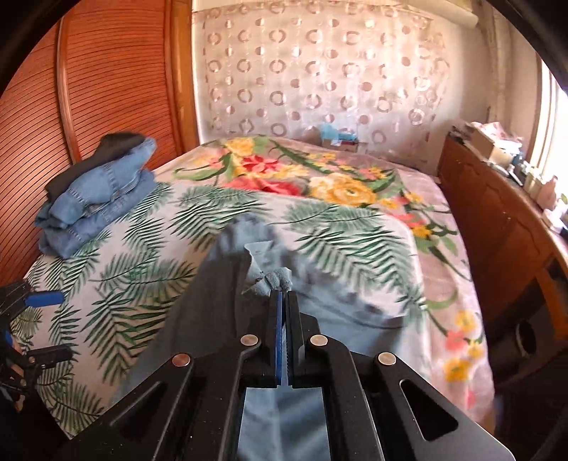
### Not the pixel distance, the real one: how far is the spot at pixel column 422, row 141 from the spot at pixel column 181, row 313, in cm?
207.7

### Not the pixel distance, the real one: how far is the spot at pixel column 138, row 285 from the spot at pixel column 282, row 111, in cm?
196.9

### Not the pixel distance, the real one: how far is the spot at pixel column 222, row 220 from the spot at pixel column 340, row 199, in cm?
64.5

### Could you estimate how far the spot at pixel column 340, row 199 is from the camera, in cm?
85.4

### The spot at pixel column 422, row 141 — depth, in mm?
1482

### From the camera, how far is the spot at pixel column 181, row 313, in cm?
18.0

